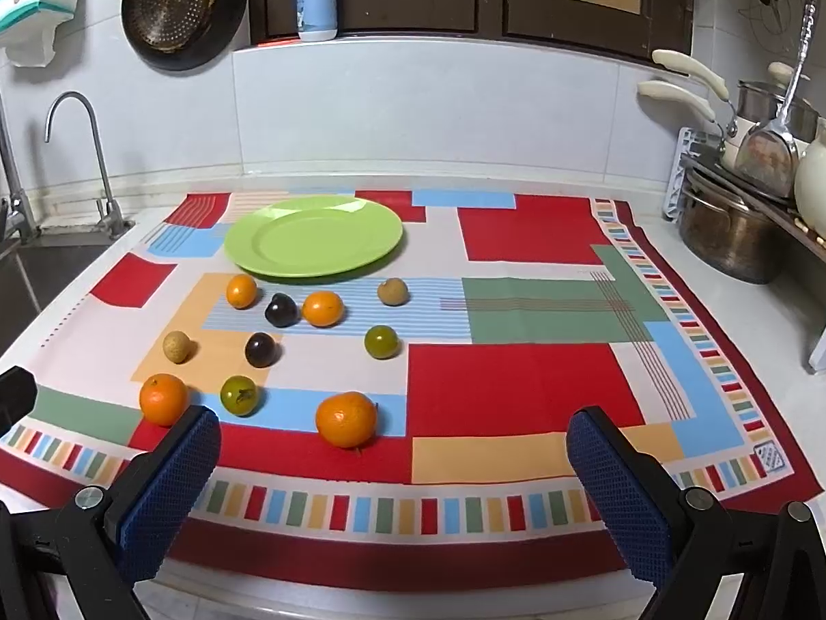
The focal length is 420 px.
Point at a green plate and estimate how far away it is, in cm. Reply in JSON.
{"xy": [310, 236], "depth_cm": 52.4}
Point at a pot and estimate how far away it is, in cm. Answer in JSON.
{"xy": [723, 230], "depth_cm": 44.7}
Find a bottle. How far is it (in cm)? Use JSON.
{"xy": [317, 18], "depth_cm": 51.3}
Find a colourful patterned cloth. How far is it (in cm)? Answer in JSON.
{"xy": [545, 307], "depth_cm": 40.3}
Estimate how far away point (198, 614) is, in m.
0.169
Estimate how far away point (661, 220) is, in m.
0.606
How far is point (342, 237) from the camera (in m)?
0.519
